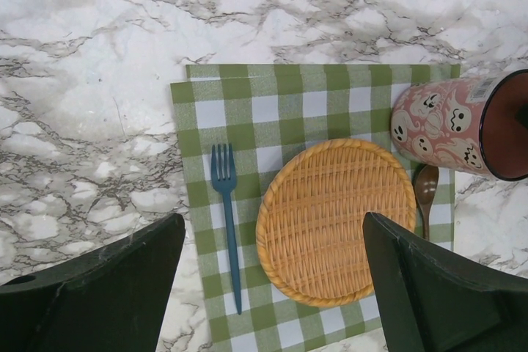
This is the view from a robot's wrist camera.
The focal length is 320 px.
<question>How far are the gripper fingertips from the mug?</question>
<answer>0.184 m, roughly.</answer>
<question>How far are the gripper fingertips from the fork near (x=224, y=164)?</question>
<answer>0.158 m, roughly.</answer>
